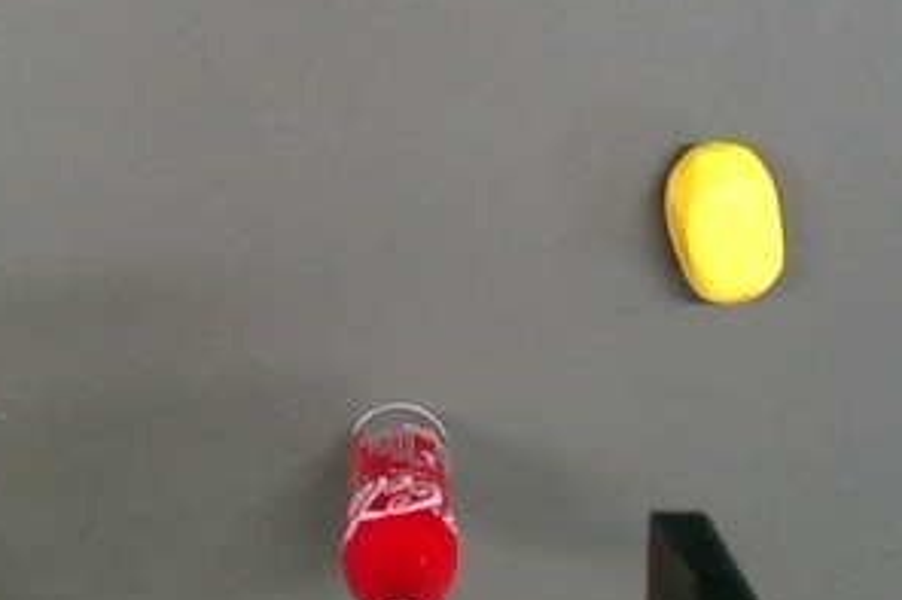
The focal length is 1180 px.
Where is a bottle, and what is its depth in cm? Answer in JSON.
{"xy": [397, 543], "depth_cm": 50.7}
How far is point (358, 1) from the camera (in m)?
0.58
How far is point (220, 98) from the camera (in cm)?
59.1
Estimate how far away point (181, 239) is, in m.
0.60
